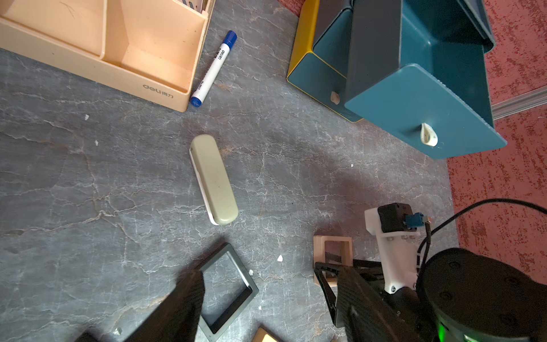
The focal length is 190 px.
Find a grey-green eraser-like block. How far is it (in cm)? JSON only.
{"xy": [209, 169], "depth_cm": 22.6}
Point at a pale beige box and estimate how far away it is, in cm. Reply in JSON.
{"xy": [130, 44], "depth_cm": 24.3}
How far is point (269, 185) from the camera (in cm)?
30.4
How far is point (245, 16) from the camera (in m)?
0.358
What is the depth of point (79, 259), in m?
0.186
